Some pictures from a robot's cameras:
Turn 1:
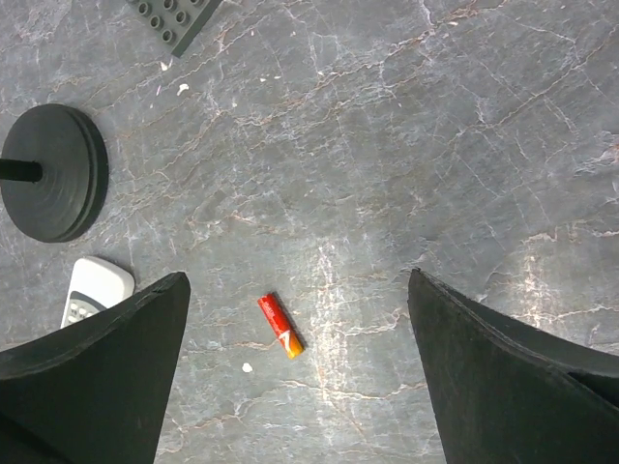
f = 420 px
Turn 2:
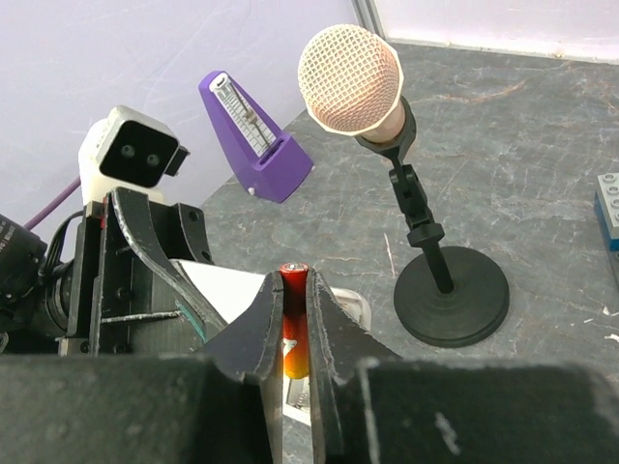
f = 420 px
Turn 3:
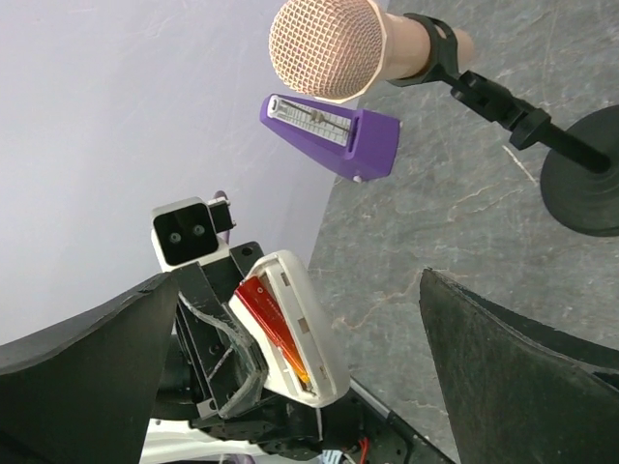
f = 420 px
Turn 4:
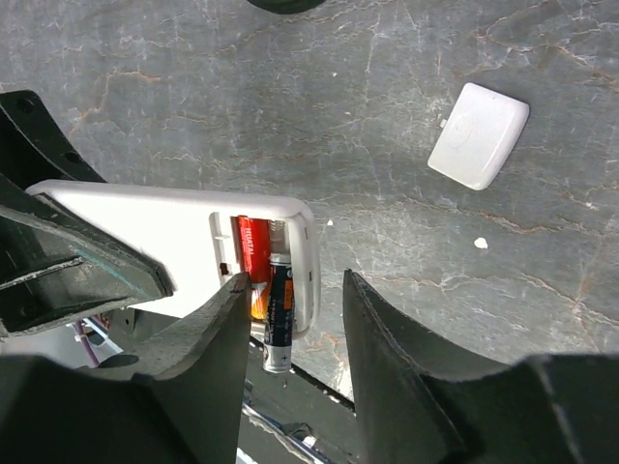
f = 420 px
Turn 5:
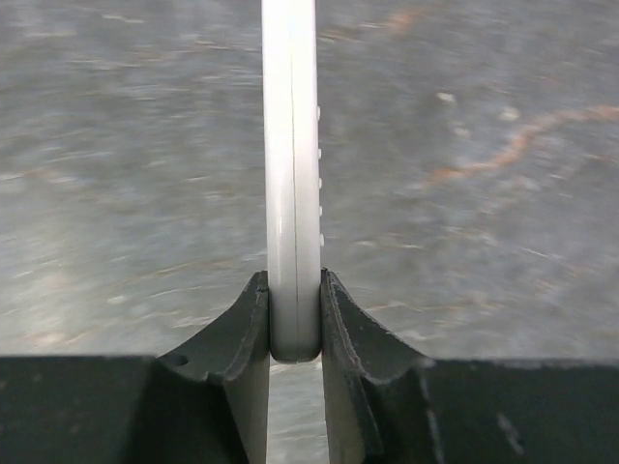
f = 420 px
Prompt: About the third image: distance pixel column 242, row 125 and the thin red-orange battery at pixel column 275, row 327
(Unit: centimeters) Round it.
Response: A string stretched from pixel column 242, row 125 to the thin red-orange battery at pixel column 275, row 327 would measure 62 cm.

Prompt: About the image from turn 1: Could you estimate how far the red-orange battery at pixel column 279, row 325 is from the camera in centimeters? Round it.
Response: The red-orange battery at pixel column 279, row 325 appears at a camera distance of 26 cm.

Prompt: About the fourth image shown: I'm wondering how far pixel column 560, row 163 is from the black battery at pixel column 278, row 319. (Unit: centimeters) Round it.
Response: The Euclidean distance from the black battery at pixel column 278, row 319 to pixel column 560, row 163 measures 16 cm.

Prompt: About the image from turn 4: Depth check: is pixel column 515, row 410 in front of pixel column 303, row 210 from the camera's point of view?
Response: Yes.

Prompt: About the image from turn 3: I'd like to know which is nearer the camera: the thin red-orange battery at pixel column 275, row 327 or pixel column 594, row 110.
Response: Weighing the thin red-orange battery at pixel column 275, row 327 against pixel column 594, row 110 for camera distance, the nearer is the thin red-orange battery at pixel column 275, row 327.

